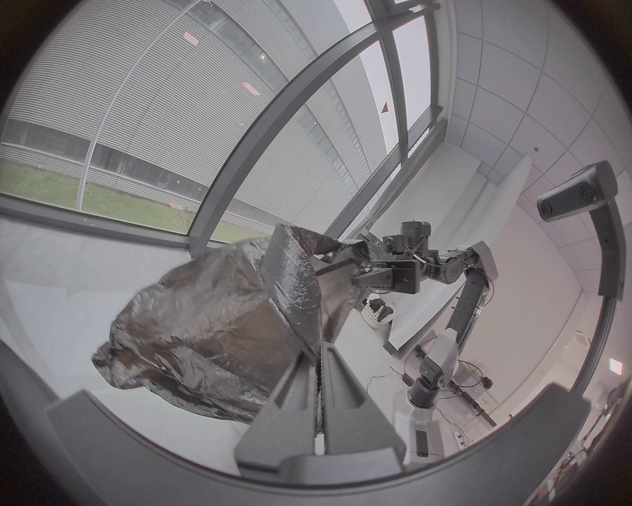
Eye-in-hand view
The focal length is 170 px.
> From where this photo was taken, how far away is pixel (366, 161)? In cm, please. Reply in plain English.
Pixel (366, 161) appears at a camera distance of 159.5 centimeters.
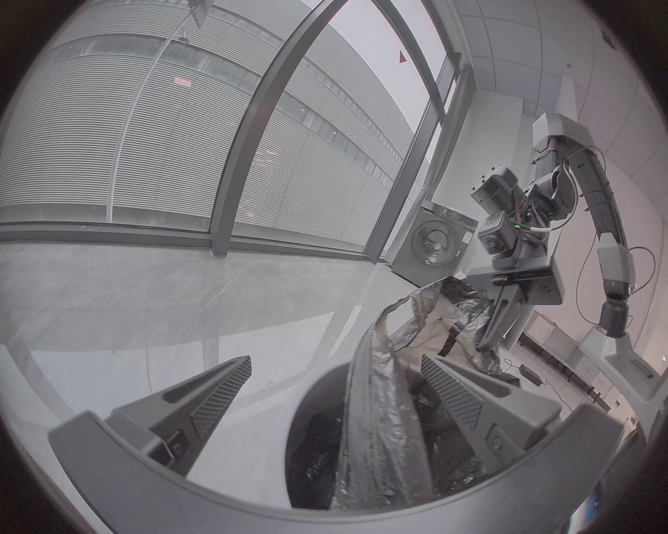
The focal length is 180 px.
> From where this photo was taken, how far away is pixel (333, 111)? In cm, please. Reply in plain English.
Pixel (333, 111) appears at a camera distance of 84.1 centimeters.
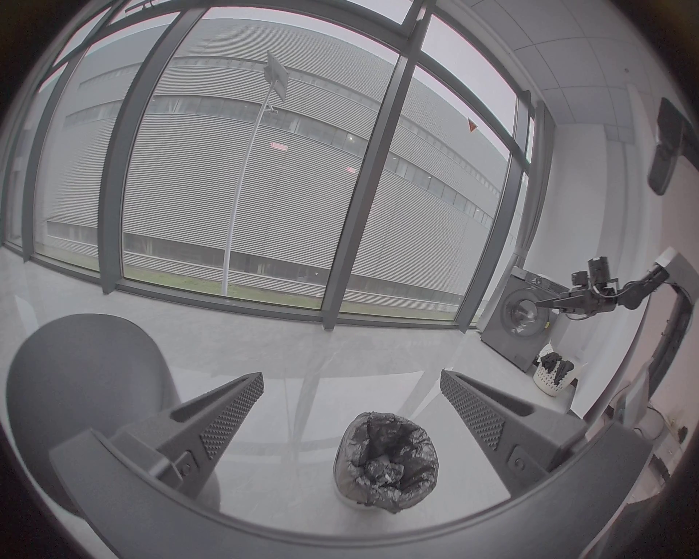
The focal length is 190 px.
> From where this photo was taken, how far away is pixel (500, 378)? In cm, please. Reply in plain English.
Pixel (500, 378) appears at a camera distance of 106.0 centimeters.
